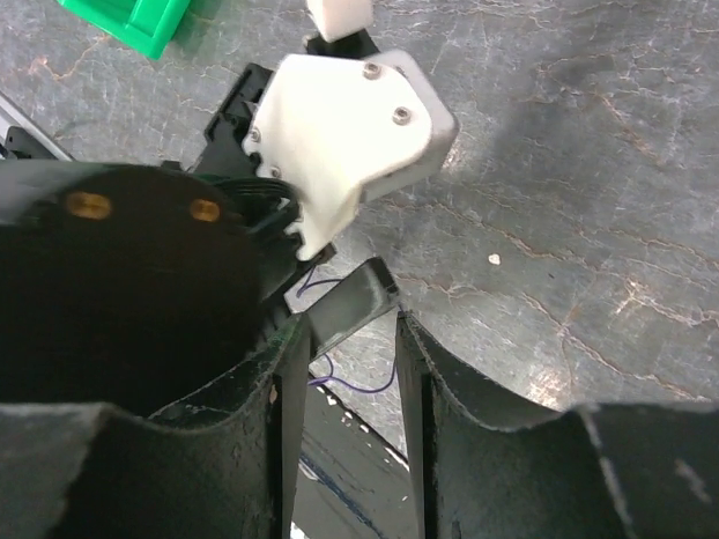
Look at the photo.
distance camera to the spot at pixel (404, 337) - 0.132 metres
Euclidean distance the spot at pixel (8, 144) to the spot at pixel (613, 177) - 0.579 metres
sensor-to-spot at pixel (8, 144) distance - 0.484 metres
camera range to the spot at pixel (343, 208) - 0.157 metres
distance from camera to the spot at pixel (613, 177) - 0.241 metres
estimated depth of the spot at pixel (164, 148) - 0.392 metres
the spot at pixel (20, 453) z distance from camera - 0.032 metres
